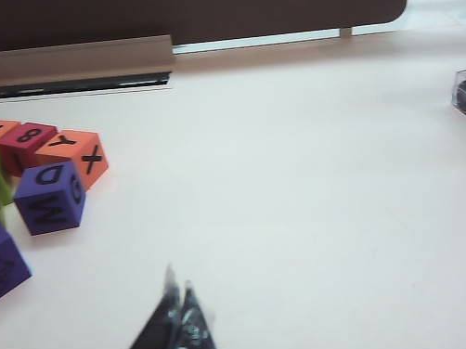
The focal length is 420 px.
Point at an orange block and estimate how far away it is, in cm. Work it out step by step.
Position in the image: (81, 147)
Opposite edges: (51, 139), (105, 169)
Size in the image = sqrt((105 - 51)^2 + (169 - 139)^2) = 62 px
True size: about 6.9 cm
Depth = focal length * true size / size in the image = 420 * 6.9 / 62 = 46.7 cm
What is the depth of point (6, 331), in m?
0.339
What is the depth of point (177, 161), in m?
0.509
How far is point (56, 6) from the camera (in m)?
0.775
